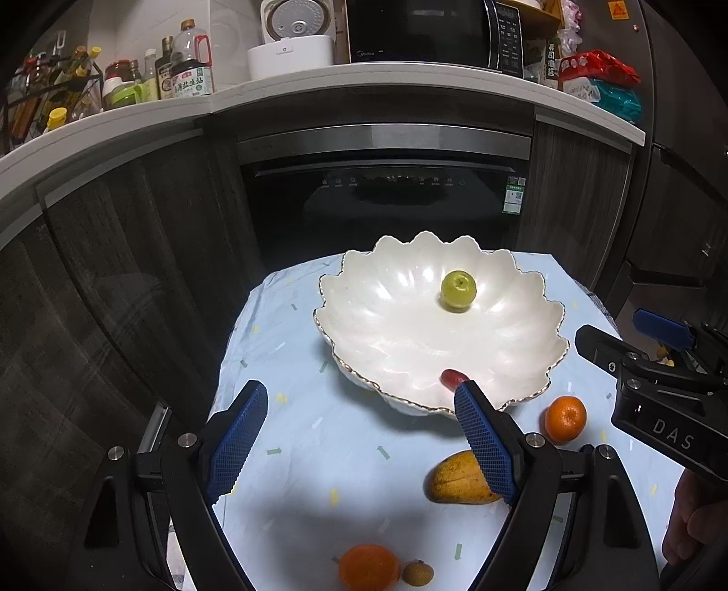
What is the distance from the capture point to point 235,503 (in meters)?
0.19

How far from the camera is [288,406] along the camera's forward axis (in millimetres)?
268

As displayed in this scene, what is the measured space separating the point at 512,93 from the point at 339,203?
404mm

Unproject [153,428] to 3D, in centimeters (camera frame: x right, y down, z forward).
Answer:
(-30.0, 17.2, 29.7)

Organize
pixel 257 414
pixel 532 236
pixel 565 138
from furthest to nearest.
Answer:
pixel 532 236, pixel 565 138, pixel 257 414

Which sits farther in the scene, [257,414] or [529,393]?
[529,393]

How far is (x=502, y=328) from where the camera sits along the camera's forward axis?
0.33 metres

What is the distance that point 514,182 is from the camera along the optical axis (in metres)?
0.47

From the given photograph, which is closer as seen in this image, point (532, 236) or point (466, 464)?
point (466, 464)

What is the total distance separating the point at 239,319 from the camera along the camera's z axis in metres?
0.37

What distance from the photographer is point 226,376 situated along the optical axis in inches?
11.40

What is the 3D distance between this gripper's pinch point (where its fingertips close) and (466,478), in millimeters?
136

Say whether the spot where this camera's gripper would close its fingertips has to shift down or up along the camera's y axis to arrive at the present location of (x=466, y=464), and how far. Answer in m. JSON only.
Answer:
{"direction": "down", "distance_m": 0.089}

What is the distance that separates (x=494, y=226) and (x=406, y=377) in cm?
43.1

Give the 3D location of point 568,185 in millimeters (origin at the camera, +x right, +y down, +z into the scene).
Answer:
(457, -273, 446)

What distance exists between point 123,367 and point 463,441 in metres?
0.40

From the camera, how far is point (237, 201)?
20.43 inches

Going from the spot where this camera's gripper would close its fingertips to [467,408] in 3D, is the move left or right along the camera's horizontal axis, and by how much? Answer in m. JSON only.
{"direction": "right", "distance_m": 0.041}

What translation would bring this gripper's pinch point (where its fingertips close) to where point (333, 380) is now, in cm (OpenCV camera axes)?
(-2.9, 4.1, 16.2)

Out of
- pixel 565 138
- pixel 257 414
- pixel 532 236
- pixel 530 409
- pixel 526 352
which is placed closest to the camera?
pixel 257 414

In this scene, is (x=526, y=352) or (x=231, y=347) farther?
(x=231, y=347)

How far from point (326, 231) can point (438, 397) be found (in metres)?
0.43

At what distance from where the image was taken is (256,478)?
0.21 m

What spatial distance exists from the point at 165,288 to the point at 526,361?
49.3cm

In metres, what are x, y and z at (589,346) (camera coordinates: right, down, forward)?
(0.127, 0.021, 0.117)

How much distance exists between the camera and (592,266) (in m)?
0.57

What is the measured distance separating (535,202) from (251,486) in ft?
2.23
